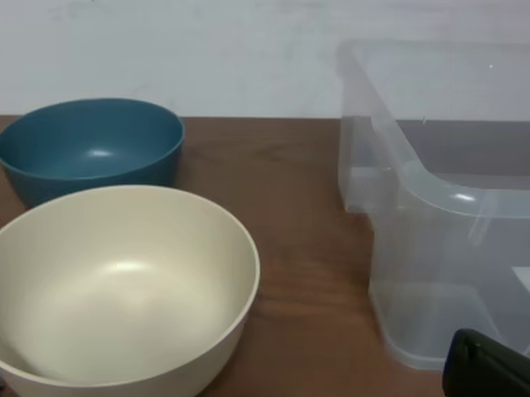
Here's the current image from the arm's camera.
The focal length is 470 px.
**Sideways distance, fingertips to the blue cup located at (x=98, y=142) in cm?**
left: 11.7

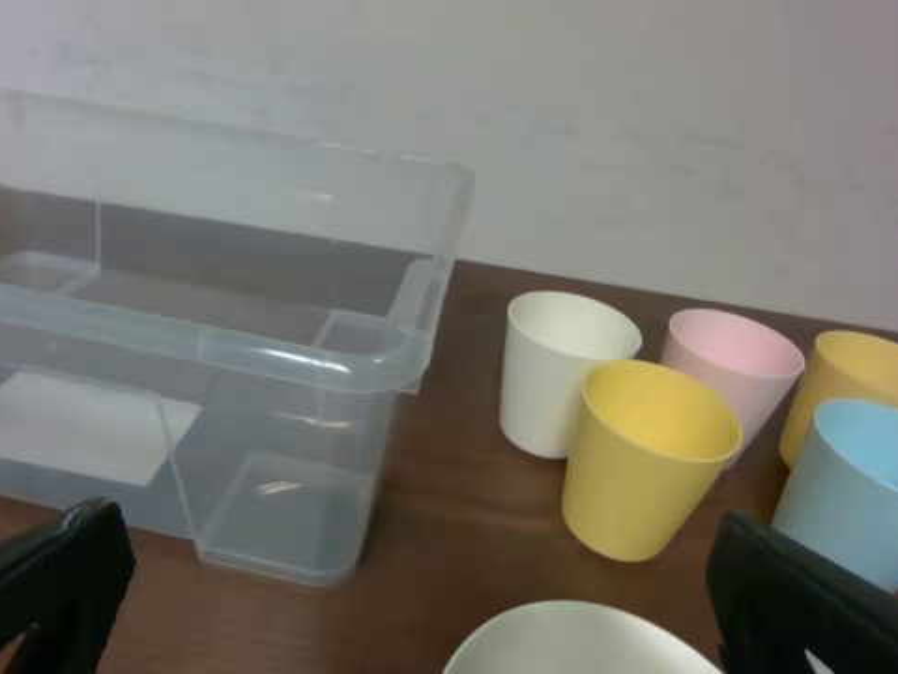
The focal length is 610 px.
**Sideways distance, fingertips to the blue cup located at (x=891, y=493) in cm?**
right: 20.5

